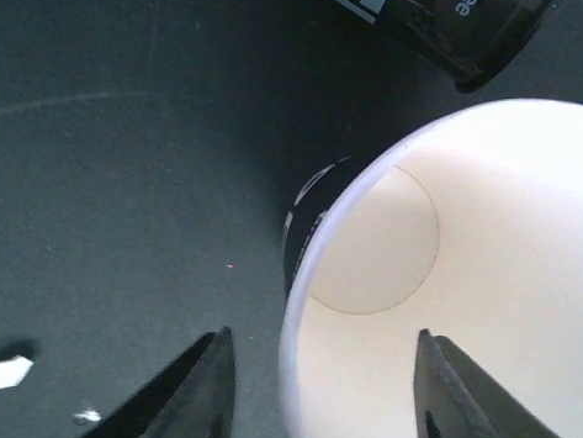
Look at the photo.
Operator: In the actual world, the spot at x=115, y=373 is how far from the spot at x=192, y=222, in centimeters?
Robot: About 6.4 cm.
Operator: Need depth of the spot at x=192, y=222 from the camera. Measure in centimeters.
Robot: Somewhere near 18.5 cm.
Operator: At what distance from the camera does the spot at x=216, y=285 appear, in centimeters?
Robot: 18.9 cm or so.
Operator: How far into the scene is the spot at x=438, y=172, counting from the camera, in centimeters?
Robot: Approximately 17.4 cm.
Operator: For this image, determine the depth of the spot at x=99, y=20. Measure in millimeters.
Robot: Its depth is about 170 mm.
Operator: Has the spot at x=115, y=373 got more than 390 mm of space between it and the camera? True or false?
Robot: False
